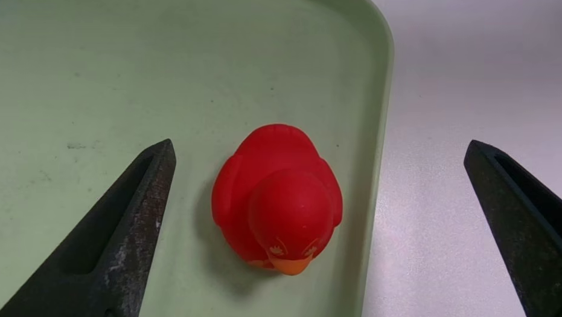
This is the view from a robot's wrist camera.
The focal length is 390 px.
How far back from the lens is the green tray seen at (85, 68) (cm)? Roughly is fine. 16 centimetres
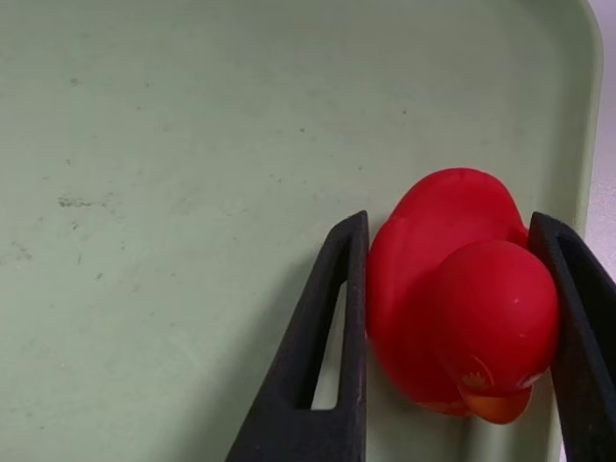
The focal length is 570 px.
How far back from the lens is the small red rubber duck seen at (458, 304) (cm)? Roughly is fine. 9 centimetres
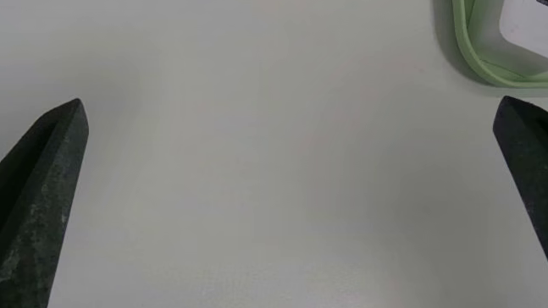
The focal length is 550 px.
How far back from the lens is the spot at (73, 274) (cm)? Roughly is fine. 26 centimetres
